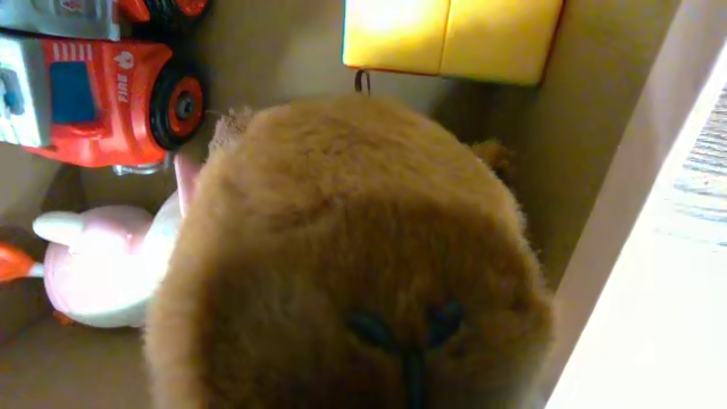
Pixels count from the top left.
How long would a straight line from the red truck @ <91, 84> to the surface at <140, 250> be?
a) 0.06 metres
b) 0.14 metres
a

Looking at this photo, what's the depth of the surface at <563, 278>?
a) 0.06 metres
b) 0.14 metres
a

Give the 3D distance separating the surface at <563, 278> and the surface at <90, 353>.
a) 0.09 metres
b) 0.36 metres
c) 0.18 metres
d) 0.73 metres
c

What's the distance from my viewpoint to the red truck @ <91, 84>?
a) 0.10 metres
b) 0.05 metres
a

